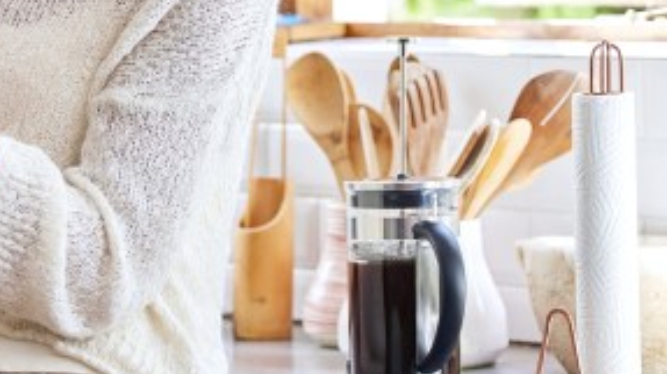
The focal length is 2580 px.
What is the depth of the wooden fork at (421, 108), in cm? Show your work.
Edge pixels: (415, 54), (415, 177)
True span parallel to the image plane ≈ 14.8 cm
Apparent span = 177 − 54 = 123 px
Distance from the camera = focal length × true span / apparent span = 2580 × 14.8 / 123 = 310.4 cm
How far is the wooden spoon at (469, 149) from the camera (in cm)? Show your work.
Edge pixels: (485, 111), (450, 178)
True span parallel to the image plane ≈ 8.8 cm
Apparent span = √((485 − 450)² + (178 − 111)²) = 76 px
Distance from the camera = focal length × true span / apparent span = 2580 × 8.8 / 76 = 298.7 cm
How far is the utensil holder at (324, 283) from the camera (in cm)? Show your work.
Edge pixels: (334, 199), (321, 345)
True span parallel to the image plane ≈ 18.2 cm
Apparent span = √((334 − 321)² + (345 − 199)²) = 147 px
Distance from the camera = focal length × true span / apparent span = 2580 × 18.2 / 147 = 319.4 cm
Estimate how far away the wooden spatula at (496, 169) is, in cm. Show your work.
Edge pixels: (524, 118), (468, 220)
True span parallel to the image plane ≈ 13.7 cm
Apparent span = √((524 − 468)² + (220 − 118)²) = 116 px
Distance from the camera = focal length × true span / apparent span = 2580 × 13.7 / 116 = 304.7 cm
